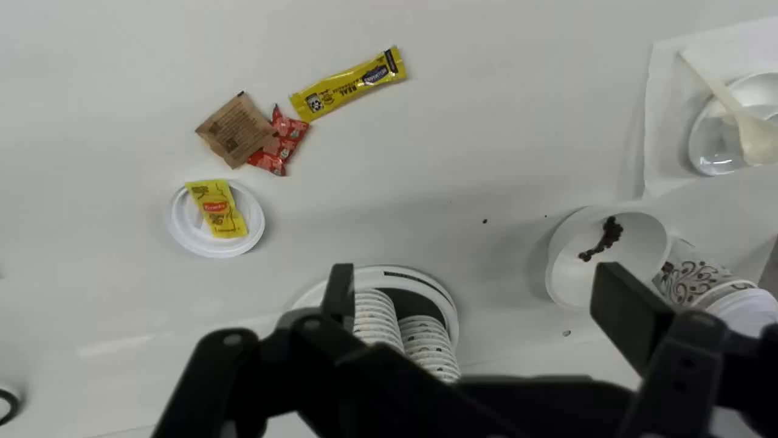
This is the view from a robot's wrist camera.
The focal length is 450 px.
The width of the yellow packet is 27 mm.
The overall length of the yellow packet works out to 110 mm.
The camera sees the white lid at a depth of 459 mm.
